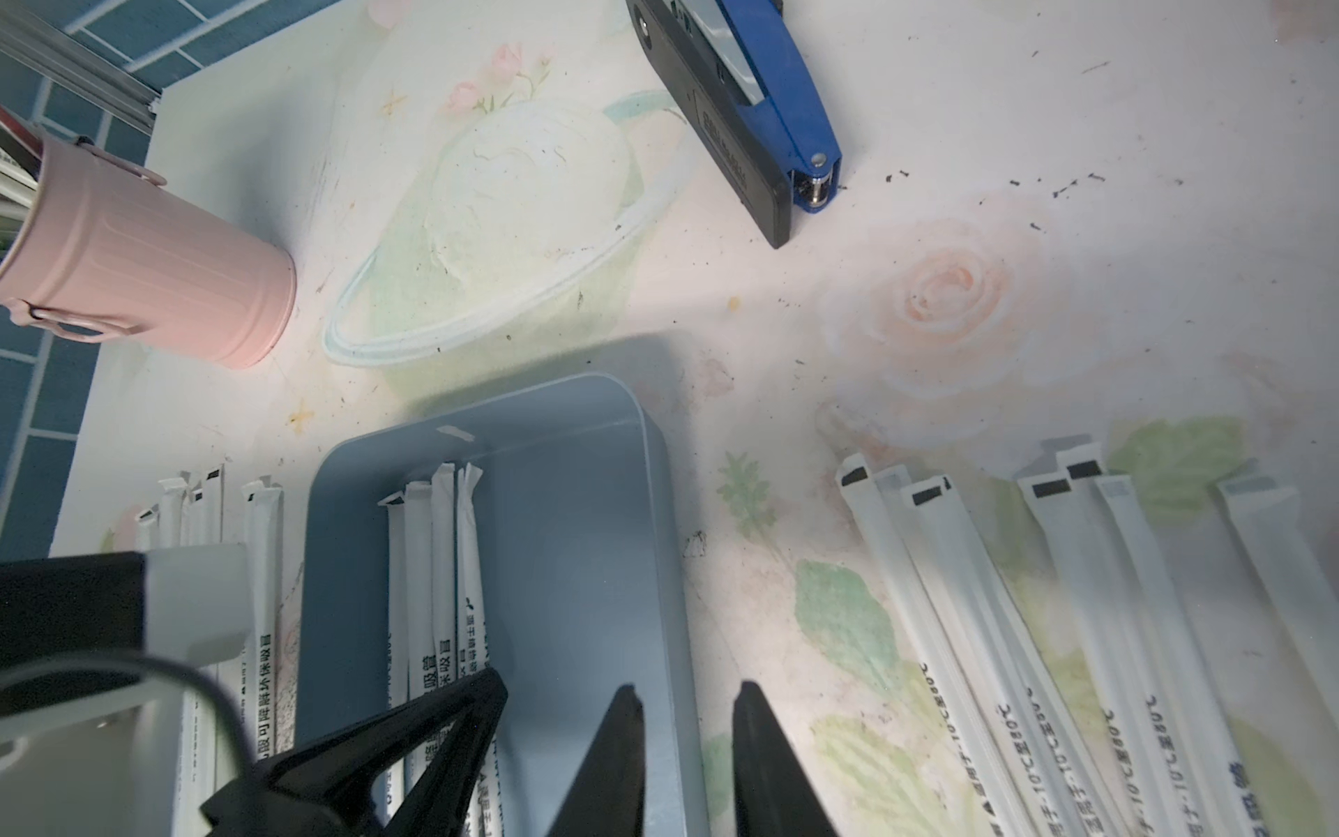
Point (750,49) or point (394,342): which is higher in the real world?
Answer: Point (750,49)
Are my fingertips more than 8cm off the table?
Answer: Yes
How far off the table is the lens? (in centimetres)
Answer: About 20.7cm
